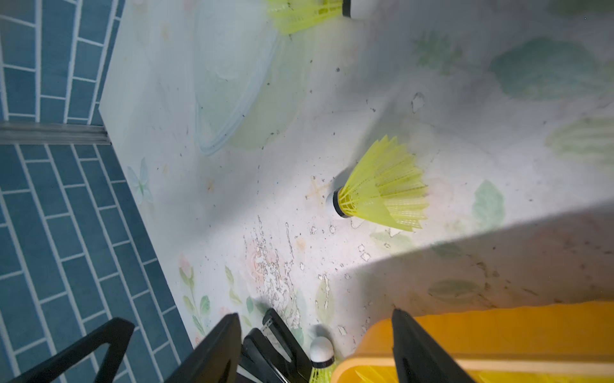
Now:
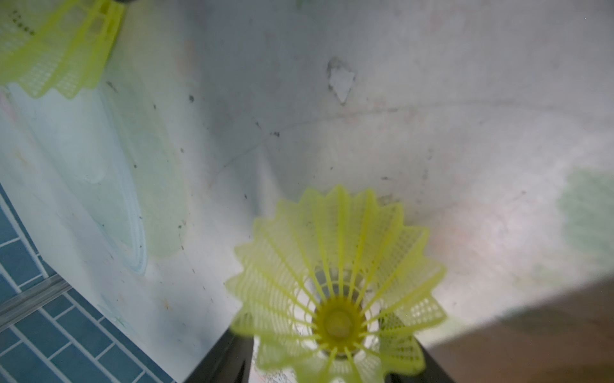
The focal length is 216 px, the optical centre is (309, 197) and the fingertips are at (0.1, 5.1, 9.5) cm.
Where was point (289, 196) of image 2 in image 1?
[360, 144]
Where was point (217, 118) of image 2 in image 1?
[346, 86]
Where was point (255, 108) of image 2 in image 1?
[370, 92]
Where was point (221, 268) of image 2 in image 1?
[284, 171]
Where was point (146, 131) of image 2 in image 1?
[294, 70]
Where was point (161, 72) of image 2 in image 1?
[329, 48]
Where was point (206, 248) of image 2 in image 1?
[282, 154]
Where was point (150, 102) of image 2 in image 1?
[310, 58]
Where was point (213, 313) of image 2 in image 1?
[250, 203]
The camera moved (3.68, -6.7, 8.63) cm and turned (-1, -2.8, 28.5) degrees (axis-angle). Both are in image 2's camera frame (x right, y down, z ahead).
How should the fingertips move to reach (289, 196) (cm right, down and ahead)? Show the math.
In image 1: (360, 144)
Lens distortion: small
With the camera's turn undone = (360, 144) rotated by (1, 2.8, -28.5) degrees = (338, 119)
Shift in y = 119 − 196 = -77 px
Pixels from centre = 119 − 197 = -78 px
Depth = (focal length × move down − pixels from centre × move ahead) / shift = (216 × (-6.7) − (-78) × 8.63) / (-77) = (-1447.2 − (-673.14)) / (-77) = -774.06 / (-77) = 10.1 cm
Right of the camera = (x − centre x) × depth / focal length = (289 − 309) × 10.1 / 216 = -0.9 cm
Down from the camera = (y − centre y) × depth / focal length = (196 − 197) × 10.1 / 216 = 0.0 cm
Offset = (right, down, depth) − fingertips = (-0.9, 0.0, 10.1) − (0.1, 5.1, 9.5) = (-1.0, -5.1, 0.6) cm
Is that point where the fingertips would close? no
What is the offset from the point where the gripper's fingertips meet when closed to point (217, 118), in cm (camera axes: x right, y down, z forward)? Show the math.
In image 1: (346, 86)
Lens distortion: small
With the camera's turn undone = (346, 86) rotated by (1, 2.8, -28.5) degrees = (298, 74)
Shift in x = 298 − 217 = 81 px
Pixels from centre = 298 − 309 = -11 px
Depth = (focal length × move right − pixels from centre × move ahead) / shift = (216 × 3.68 − (-11) × 8.63) / 81 = (794.88 − (-94.93)) / 81 = 889.81 / 81 = 11.0 cm
Right of the camera ≈ -4.7 cm
Down from the camera ≈ -3.8 cm
Offset = (right, down, depth) − fingertips = (-4.7, -3.8, 11.0) − (0.1, 5.1, 9.5) = (-4.8, -8.9, 1.5) cm
Is that point where the fingertips would close? no
